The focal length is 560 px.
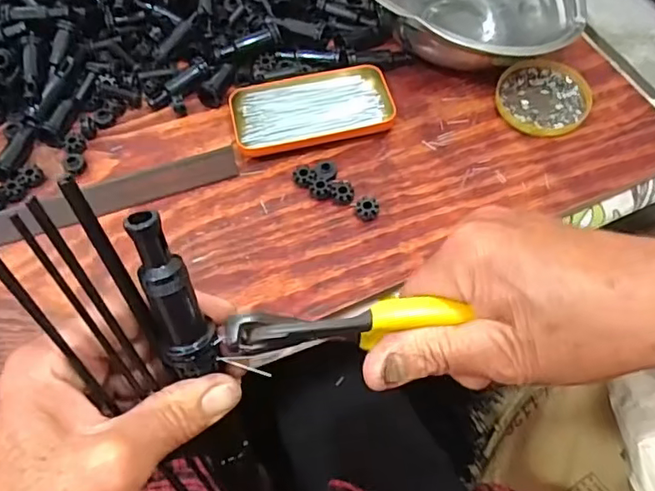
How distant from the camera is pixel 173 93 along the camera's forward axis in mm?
529

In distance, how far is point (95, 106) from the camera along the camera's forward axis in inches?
21.05

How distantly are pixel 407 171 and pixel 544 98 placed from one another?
15.6cm

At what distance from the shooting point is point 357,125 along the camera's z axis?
1.696 feet

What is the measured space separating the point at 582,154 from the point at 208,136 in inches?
13.41

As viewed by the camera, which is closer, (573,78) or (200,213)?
(200,213)

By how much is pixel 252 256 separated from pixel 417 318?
0.25 meters

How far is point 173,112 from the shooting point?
21.17 inches

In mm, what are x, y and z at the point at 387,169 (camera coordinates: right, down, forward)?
(53, -67, 497)

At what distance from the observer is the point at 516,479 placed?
37.07 inches

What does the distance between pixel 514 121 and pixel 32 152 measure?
1.455 feet

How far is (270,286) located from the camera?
443 millimetres

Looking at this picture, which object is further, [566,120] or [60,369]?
[566,120]

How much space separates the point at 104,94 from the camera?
0.53 metres

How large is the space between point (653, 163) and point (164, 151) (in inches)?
17.19

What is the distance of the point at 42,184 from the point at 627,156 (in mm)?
521

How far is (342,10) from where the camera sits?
580mm

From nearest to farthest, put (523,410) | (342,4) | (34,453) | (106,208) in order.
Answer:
(34,453) → (106,208) → (342,4) → (523,410)

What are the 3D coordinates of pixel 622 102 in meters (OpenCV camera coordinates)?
(0.279, -0.135, 0.533)

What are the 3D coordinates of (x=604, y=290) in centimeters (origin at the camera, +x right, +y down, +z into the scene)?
(9.9, 1.6, 20.1)

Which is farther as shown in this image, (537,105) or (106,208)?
(537,105)

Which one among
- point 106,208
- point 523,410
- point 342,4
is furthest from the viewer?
point 523,410
